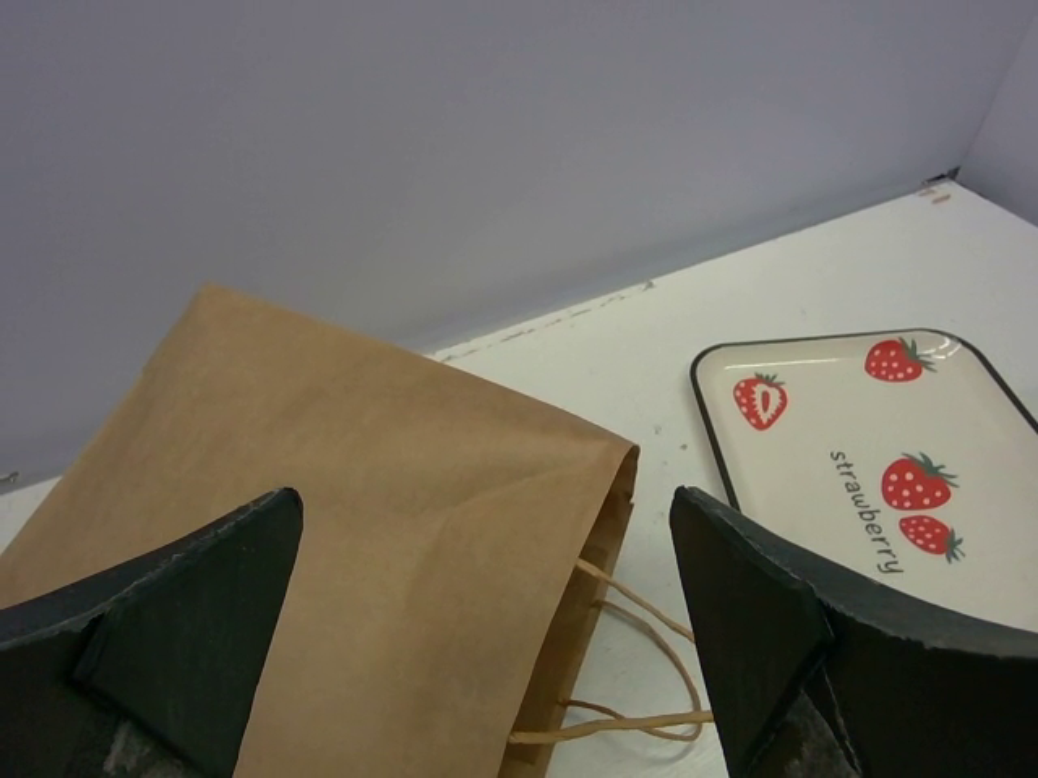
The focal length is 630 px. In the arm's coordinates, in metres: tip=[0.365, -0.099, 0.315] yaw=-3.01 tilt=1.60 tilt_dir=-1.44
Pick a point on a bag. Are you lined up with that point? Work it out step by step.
Bag: pixel (325, 535)
Where the gripper would land if it went straight down: below the image
Error right in the image ≈ -0.107 m
Error up in the image ≈ 0.083 m
Image right, in the arm's axes = (cos(yaw), sin(yaw)) = (cos(-3.01), sin(-3.01)) = (-0.991, -0.131)
Image up, in the arm's axes = (-sin(yaw), cos(yaw)) = (0.131, -0.991)
Move = error right × image right + error up × image up = -0.107 × (-0.991, -0.131) + 0.083 × (0.131, -0.991) = (0.117, -0.068) m
Goal = tip + move = (0.365, -0.099) + (0.117, -0.068) = (0.482, -0.167) m
Length of the move = √(0.117² + (-0.068)²) = 0.135 m
Lined up (within 0.02 m)? 0.135 ≥ 0.02, so no
